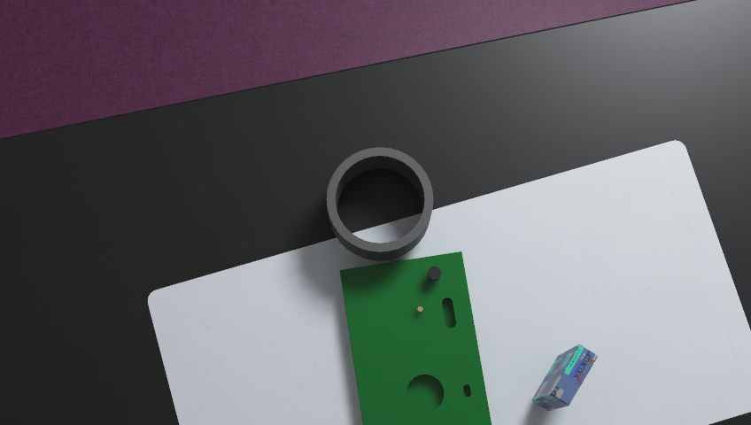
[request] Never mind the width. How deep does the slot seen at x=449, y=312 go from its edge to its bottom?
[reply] approx. 9 millimeters
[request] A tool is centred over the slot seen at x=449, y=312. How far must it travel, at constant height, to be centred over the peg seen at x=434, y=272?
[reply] approx. 35 millimeters
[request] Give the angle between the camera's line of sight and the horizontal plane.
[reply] approx. 79 degrees
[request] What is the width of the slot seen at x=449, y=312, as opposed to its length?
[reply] approx. 9 millimeters
